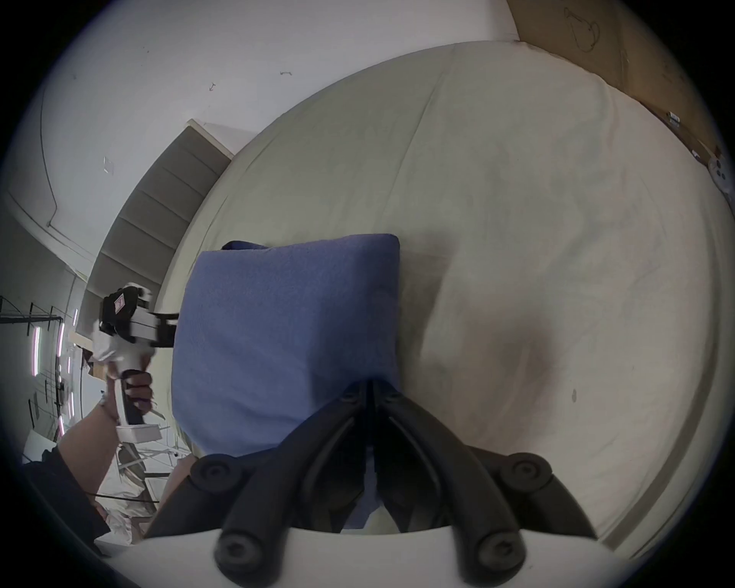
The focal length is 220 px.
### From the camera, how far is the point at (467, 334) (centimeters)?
9.7 cm

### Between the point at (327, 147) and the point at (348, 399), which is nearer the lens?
The point at (348, 399)

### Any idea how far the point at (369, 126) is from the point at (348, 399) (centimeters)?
29.9 cm

